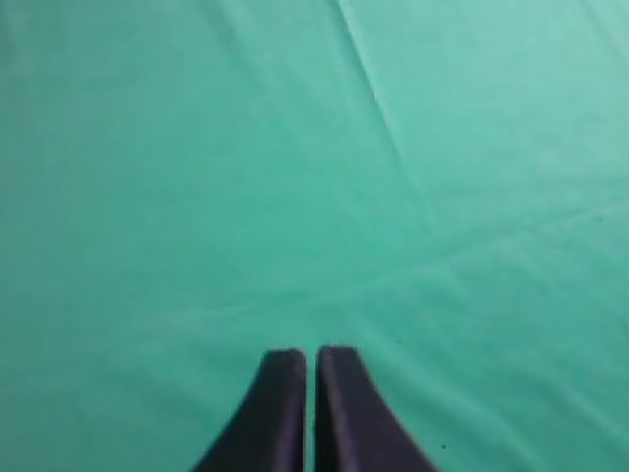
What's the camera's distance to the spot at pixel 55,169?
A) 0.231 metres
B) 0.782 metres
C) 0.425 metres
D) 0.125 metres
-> C
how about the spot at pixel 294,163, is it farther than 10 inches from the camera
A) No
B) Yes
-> B
